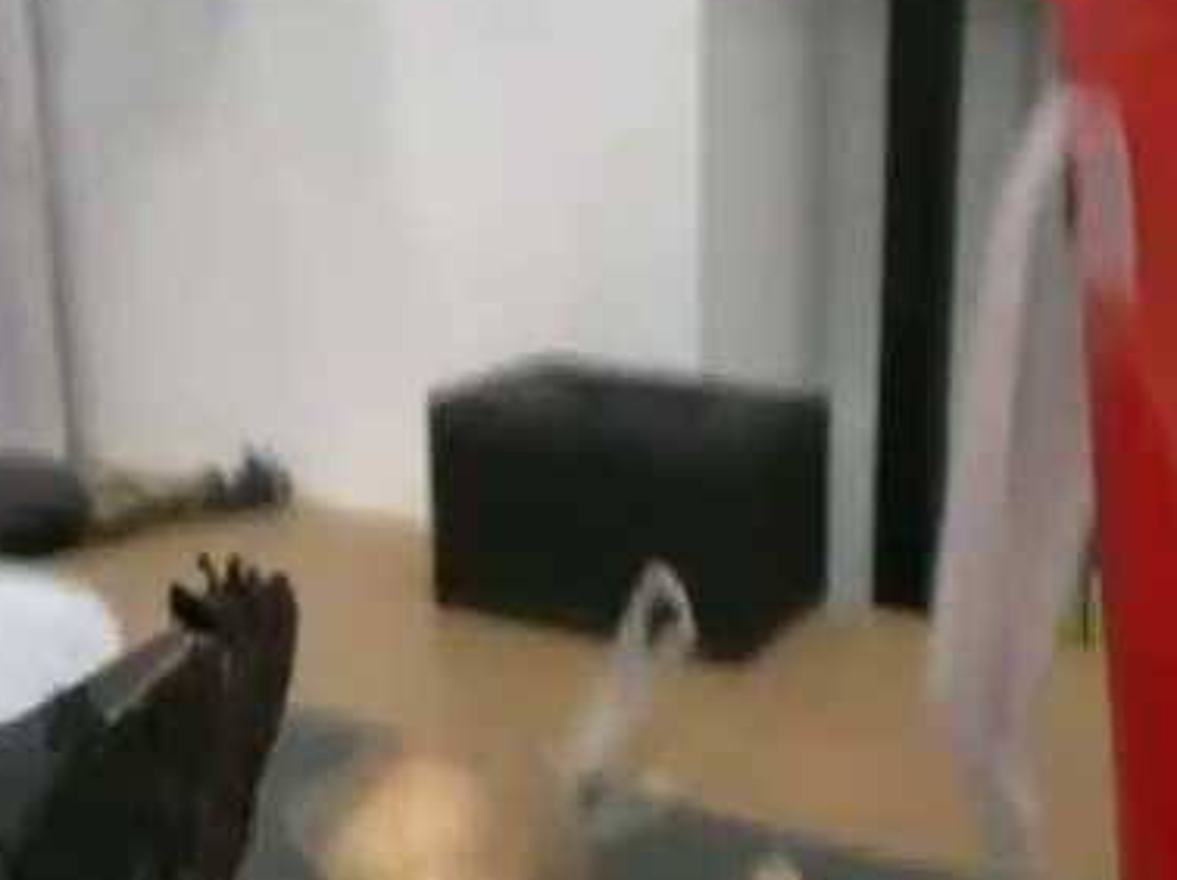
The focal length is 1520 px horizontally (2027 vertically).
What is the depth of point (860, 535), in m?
1.14
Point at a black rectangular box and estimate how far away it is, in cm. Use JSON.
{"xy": [579, 475], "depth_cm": 81.8}
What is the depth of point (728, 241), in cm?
94.8
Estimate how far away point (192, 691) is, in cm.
10.3
